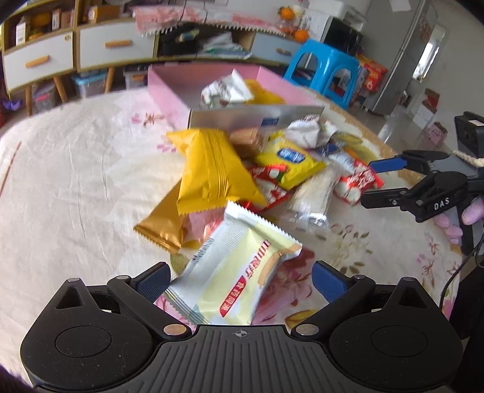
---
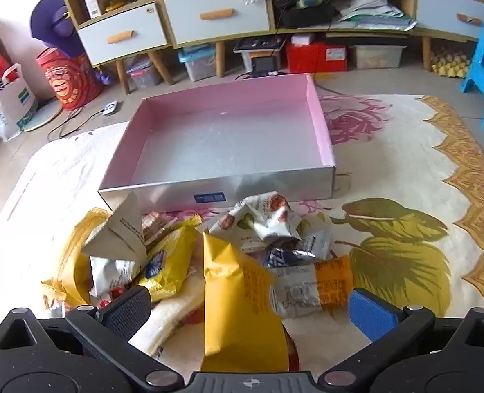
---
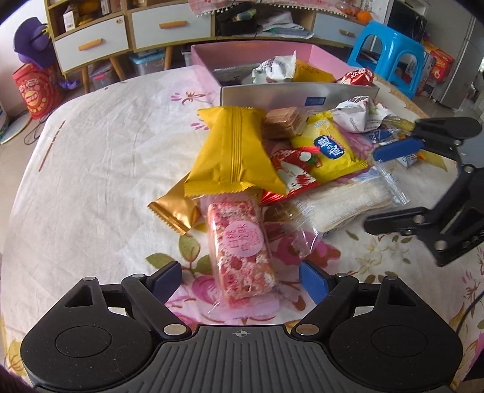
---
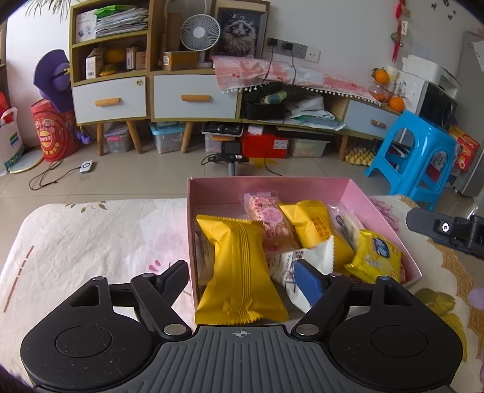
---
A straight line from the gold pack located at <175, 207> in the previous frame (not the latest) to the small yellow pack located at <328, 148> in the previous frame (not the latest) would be 6.0 inches long.
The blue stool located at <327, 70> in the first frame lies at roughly 38.6 inches from the camera.
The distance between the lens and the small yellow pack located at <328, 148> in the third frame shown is 8.0 inches.
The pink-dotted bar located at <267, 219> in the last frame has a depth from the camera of 10.4 inches.
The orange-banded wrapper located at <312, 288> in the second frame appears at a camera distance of 9.3 inches.
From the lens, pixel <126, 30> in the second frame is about 40.1 inches away.
